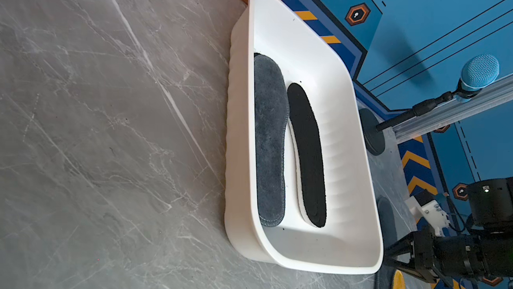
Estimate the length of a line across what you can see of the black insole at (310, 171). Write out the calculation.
Physical span ≈ 23.3 cm
Edges: (298, 84), (319, 227)
Span in the image = √((319 − 298)² + (227 − 84)²) = 145 px
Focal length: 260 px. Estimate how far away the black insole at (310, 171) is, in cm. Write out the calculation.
Depth = focal length × physical span ÷ span in the image = 260 × 23.3 ÷ 145 = 41.8 cm
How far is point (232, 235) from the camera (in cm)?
27.2
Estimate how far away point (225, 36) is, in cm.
39.3
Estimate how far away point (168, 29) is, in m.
0.323
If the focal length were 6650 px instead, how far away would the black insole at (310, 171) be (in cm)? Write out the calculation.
Depth = focal length × physical span ÷ span in the image = 6650 × 23.3 ÷ 145 = 1068.6 cm
